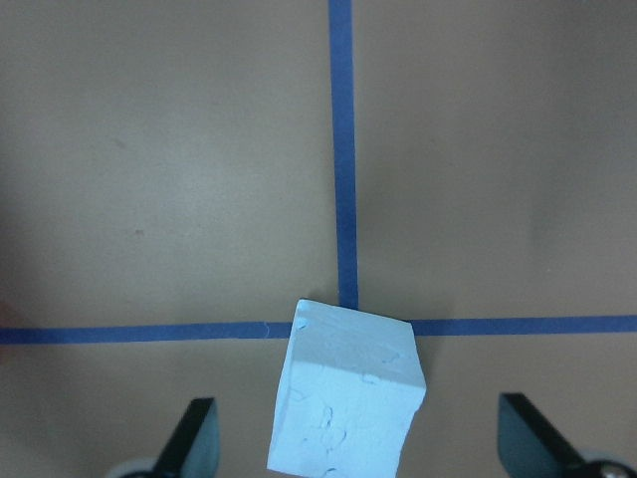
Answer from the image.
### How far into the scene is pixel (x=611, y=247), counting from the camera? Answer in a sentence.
The camera is separated from pixel (x=611, y=247) by 9.1 inches.

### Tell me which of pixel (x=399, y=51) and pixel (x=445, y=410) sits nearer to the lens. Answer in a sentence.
Between pixel (x=399, y=51) and pixel (x=445, y=410), the one closer to the camera is pixel (x=399, y=51).

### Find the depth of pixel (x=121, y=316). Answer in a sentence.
Relative to the camera, pixel (x=121, y=316) sits at a depth of 10.1 inches.

